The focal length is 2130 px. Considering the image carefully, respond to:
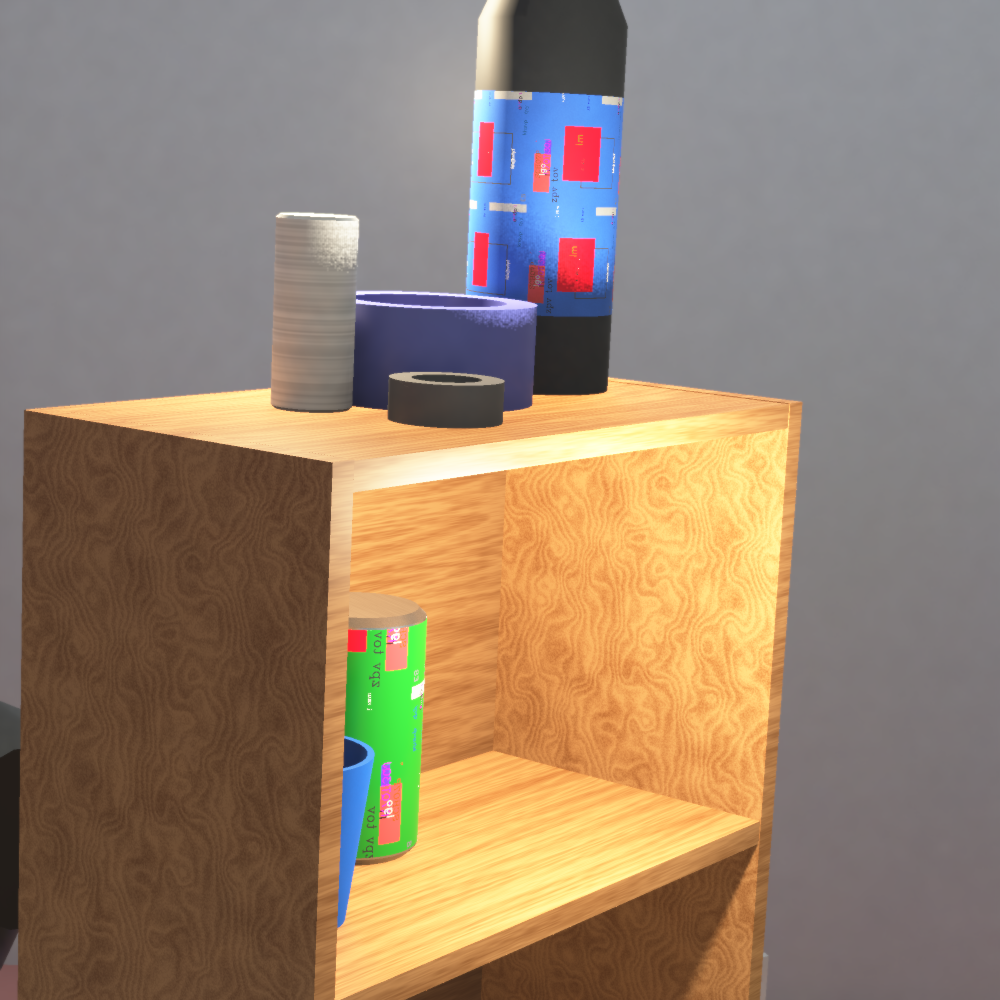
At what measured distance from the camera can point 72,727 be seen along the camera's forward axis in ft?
3.03

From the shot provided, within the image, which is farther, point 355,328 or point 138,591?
point 355,328

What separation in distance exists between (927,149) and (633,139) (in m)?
0.55

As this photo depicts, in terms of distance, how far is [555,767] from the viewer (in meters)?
1.20

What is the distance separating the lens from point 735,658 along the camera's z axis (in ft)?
3.68

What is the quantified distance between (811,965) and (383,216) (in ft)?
5.56

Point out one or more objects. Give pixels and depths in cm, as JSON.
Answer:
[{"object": "cylinder", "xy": [314, 312], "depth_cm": 95.3}]

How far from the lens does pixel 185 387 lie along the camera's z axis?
13.253ft

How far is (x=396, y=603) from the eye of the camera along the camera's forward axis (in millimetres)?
1039

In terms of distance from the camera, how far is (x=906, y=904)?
4.20 m

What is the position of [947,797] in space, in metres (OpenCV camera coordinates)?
(0.877, 0.583, 4.167)

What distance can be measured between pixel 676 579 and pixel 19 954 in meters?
0.39

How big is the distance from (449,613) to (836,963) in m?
3.24

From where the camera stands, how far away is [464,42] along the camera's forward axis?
3.93 metres

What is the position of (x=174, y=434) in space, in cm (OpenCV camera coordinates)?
(-13.3, -2.7, 86.9)

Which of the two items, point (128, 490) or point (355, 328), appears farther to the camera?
point (355, 328)

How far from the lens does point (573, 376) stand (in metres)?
1.08

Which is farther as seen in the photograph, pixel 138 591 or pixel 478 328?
pixel 478 328
